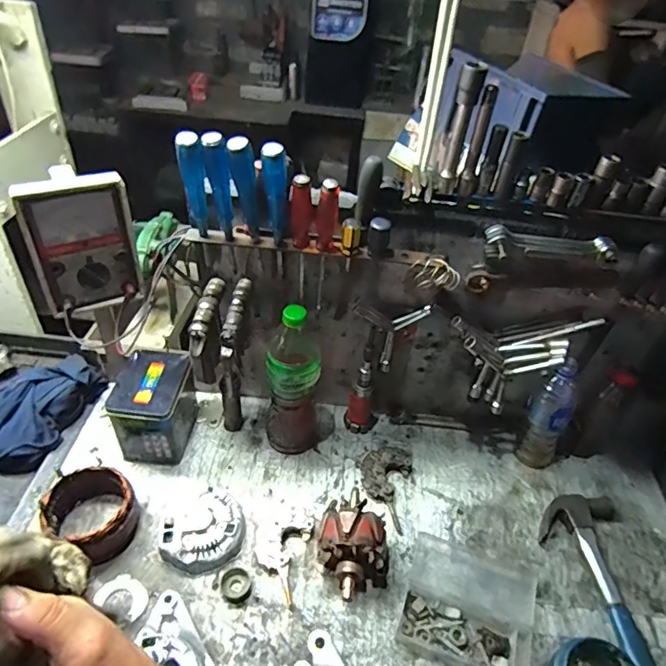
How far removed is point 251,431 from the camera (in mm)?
860

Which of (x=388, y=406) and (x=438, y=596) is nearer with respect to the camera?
(x=438, y=596)

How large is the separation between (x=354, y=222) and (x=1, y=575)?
486mm

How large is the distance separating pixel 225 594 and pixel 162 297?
770mm

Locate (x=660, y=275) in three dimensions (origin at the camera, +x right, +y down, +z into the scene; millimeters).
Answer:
(427, -75, 658)

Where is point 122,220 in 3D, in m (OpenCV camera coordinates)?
(-0.274, -0.146, 0.657)

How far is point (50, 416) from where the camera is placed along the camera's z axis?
81.9cm

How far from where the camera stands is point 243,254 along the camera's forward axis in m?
0.692

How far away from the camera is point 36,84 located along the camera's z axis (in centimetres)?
107.4

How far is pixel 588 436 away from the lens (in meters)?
0.820

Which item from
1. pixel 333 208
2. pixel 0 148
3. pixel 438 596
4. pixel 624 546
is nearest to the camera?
pixel 333 208

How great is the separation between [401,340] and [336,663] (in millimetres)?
435

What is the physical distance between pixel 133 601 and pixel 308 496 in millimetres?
270

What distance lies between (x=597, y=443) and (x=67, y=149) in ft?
4.130

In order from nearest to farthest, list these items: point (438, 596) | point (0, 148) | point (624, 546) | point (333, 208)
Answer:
point (333, 208)
point (438, 596)
point (624, 546)
point (0, 148)

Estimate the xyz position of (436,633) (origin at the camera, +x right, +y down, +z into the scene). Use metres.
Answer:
(0.130, 0.379, 0.636)

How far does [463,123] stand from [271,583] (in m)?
0.622

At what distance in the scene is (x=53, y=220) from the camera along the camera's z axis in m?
0.607

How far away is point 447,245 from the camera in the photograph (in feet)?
2.180

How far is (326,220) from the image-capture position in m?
0.617

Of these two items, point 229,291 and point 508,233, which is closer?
point 508,233

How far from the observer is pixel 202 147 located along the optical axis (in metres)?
0.554
